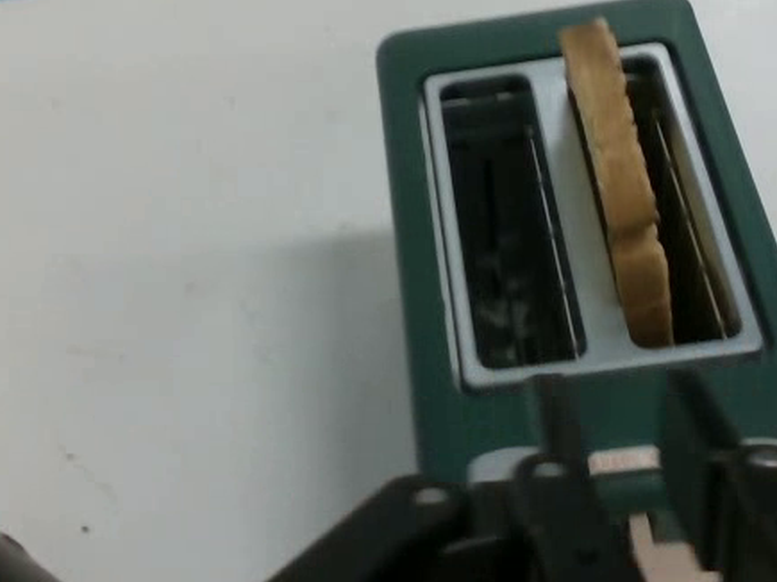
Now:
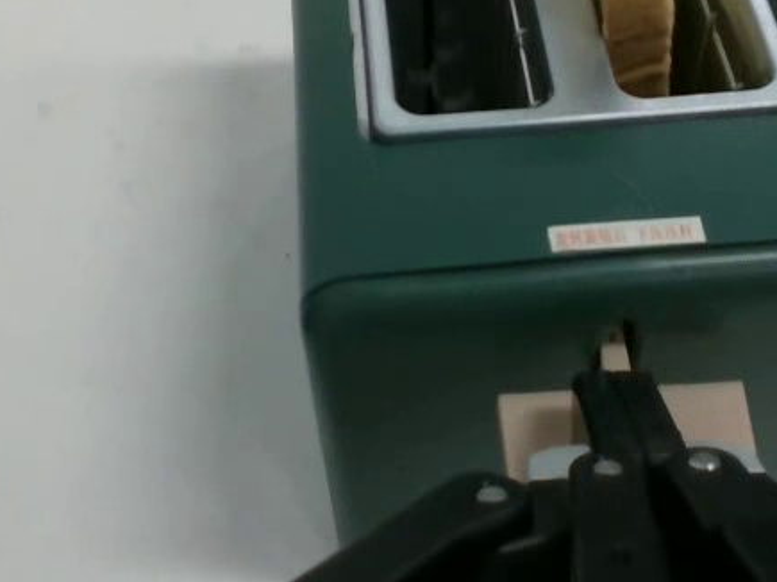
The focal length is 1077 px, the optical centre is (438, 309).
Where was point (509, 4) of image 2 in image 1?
[553, 256]
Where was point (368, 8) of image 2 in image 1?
[454, 281]
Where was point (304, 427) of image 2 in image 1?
hidden
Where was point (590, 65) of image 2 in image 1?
[612, 327]
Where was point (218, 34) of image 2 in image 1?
[320, 212]
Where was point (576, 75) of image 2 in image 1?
[602, 335]
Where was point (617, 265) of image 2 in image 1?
[635, 481]
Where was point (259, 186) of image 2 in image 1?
[362, 343]
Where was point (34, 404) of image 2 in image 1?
[203, 536]
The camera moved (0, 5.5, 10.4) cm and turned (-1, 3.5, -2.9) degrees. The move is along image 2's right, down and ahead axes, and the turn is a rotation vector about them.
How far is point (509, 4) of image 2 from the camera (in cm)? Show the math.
Match in image 1: (553, 256)
Lens distortion: small
With the camera's turn undone = (553, 256) rotated by (1, -3.5, 2.9) degrees = (490, 242)
Shift in y = 242 - 4 = 238 px
Pixels from centre = 242 - 309 = -67 px
Depth = (focal length * move down - pixels from centre * move ahead) / shift = (1077 * 5.5 - (-67) * 10.4) / 238 = (5923.5 - (-696.8)) / 238 = 6620.3 / 238 = 27.8 cm
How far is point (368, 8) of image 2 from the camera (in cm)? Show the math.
Match in image 1: (454, 281)
Lens distortion: small
With the camera's turn undone = (454, 281) rotated by (1, -3.5, 2.9) degrees = (390, 261)
Shift in y = 261 - 8 = 253 px
Pixels from centre = 261 - 309 = -48 px
Depth = (focal length * move down - pixels from centre * move ahead) / shift = (1077 * 5.5 - (-48) * 10.4) / 253 = (5923.5 - (-499.2)) / 253 = 6422.7 / 253 = 25.4 cm
